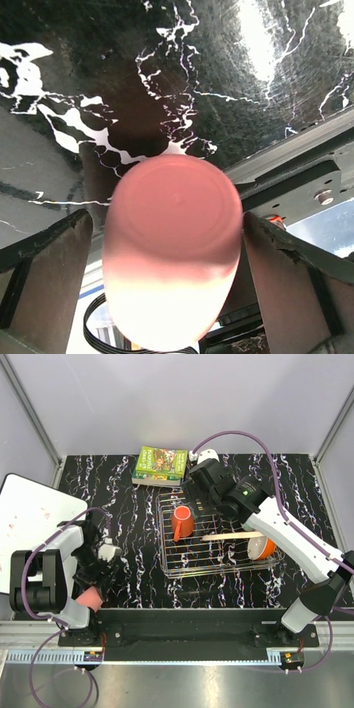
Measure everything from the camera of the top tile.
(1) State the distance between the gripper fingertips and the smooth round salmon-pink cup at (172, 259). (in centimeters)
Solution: 4.3
